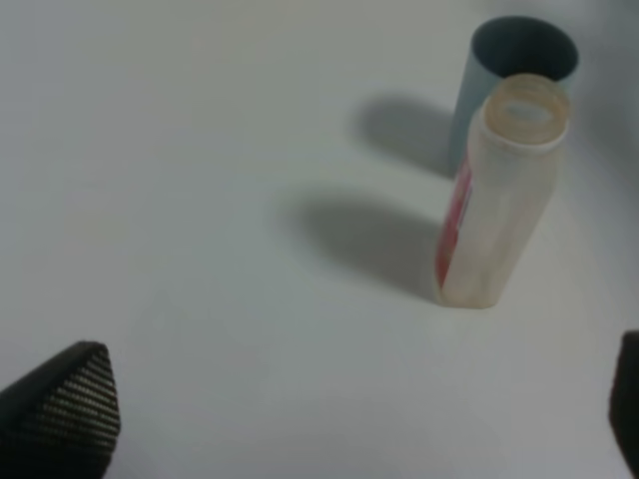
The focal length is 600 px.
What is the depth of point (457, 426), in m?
0.341
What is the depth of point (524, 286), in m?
0.401
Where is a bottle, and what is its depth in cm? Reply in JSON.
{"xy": [506, 175], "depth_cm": 30.9}
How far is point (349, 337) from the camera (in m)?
0.373
